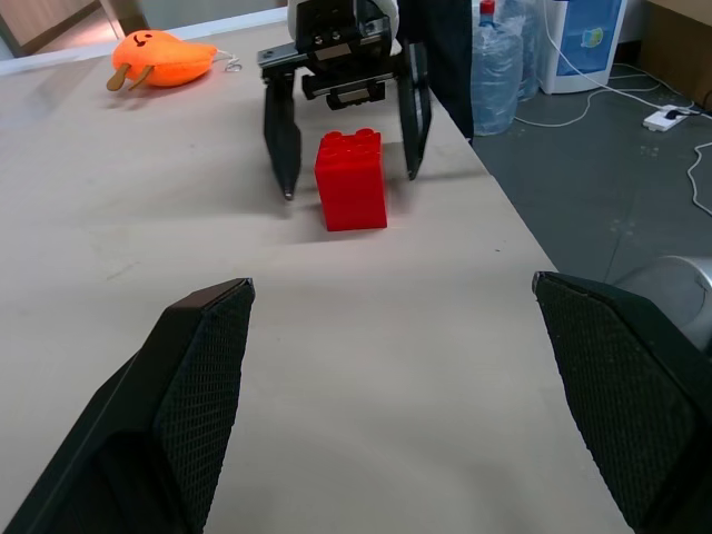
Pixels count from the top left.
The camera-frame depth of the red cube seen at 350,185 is 214 millimetres.
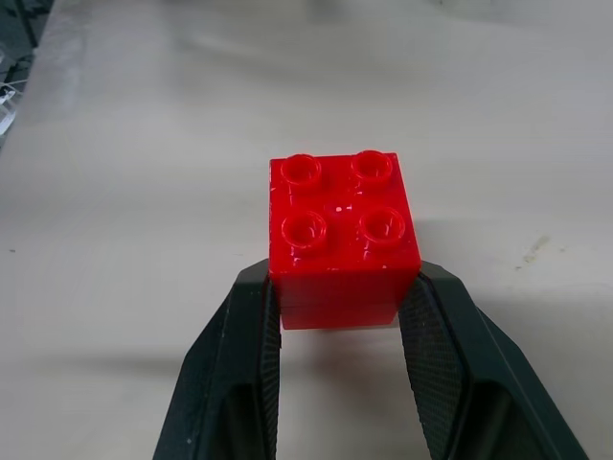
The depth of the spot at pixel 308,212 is 78 millimetres.
